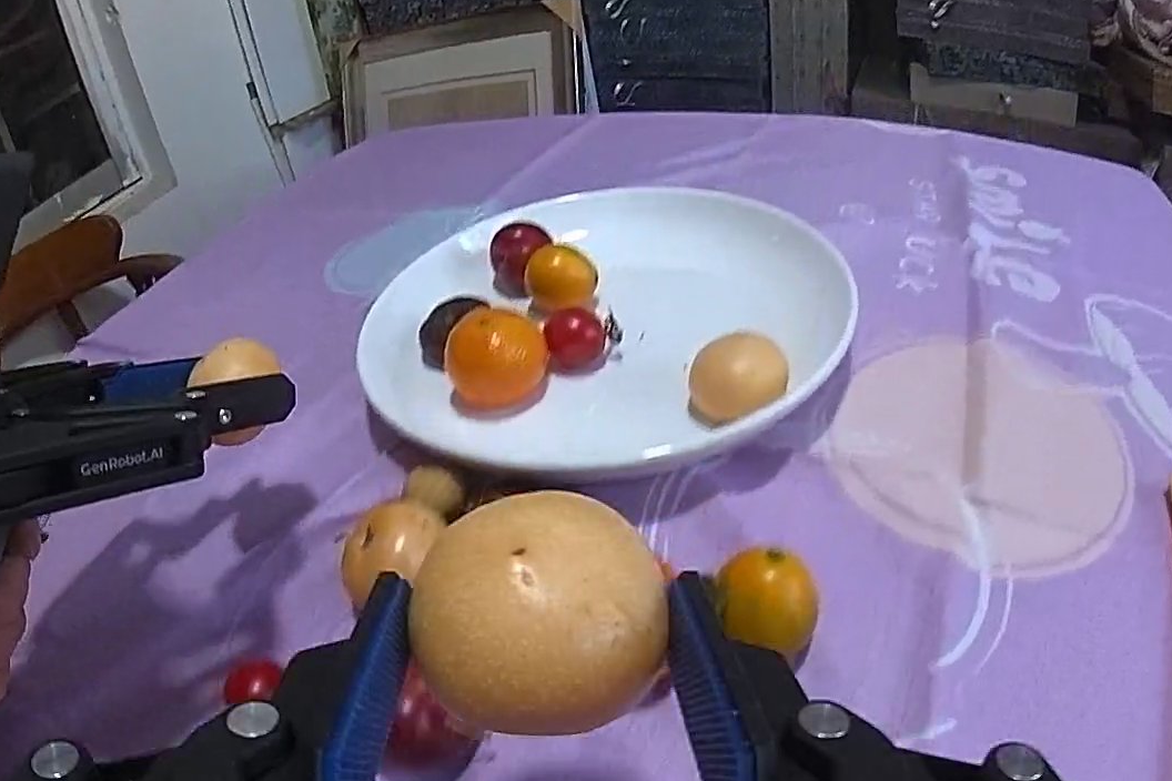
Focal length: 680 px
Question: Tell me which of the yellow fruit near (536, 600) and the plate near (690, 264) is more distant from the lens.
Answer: The plate

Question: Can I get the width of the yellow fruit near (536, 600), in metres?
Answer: About 0.043 m

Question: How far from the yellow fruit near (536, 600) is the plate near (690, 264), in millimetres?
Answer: About 335 mm

